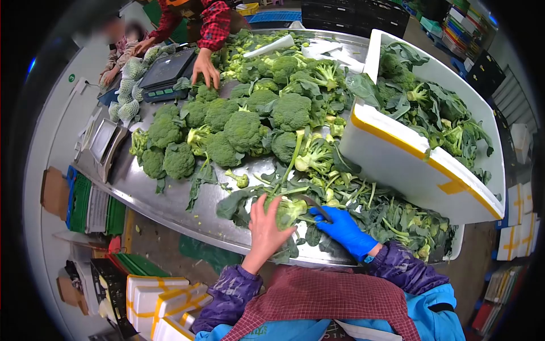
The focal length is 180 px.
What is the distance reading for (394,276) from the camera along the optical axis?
0.810 feet

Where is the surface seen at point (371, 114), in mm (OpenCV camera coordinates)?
(164, -104, 263)

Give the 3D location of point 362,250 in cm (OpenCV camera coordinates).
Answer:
(17.7, 16.1, 31.2)

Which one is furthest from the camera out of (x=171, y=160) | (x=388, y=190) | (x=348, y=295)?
(x=171, y=160)

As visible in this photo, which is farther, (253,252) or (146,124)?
(146,124)

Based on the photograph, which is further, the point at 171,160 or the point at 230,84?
the point at 230,84

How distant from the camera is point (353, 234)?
342 mm

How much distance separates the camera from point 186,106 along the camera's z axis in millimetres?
493

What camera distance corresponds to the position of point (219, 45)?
54.9cm

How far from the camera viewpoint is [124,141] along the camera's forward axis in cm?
66.8

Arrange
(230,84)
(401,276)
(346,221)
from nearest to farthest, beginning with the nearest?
1. (401,276)
2. (346,221)
3. (230,84)

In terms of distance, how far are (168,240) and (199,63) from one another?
1421 mm

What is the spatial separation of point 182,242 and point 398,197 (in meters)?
1.46

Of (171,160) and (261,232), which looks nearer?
(261,232)

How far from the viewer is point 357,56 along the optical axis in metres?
0.67

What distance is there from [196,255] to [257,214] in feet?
3.67

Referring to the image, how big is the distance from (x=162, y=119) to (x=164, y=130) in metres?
0.04

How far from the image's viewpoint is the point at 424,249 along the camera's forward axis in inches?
14.37

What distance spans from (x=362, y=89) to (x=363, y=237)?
295 mm

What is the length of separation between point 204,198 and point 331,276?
45.7 cm

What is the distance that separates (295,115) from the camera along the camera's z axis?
0.43 m

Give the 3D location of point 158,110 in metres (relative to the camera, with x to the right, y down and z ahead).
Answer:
(-0.445, -0.237, 0.513)

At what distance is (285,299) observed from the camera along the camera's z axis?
21.6cm
